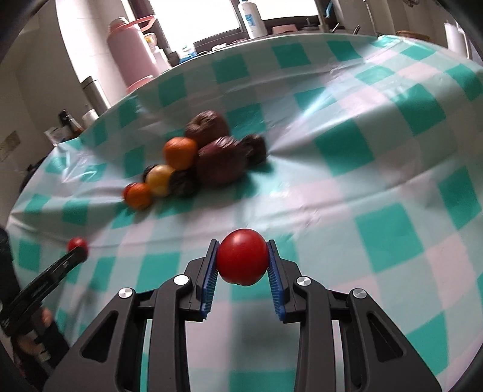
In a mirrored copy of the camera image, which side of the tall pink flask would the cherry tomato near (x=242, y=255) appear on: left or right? left
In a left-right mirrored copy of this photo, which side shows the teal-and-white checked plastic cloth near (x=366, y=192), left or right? left
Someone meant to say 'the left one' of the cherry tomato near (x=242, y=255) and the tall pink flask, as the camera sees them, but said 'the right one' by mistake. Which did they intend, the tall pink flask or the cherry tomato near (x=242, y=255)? the tall pink flask
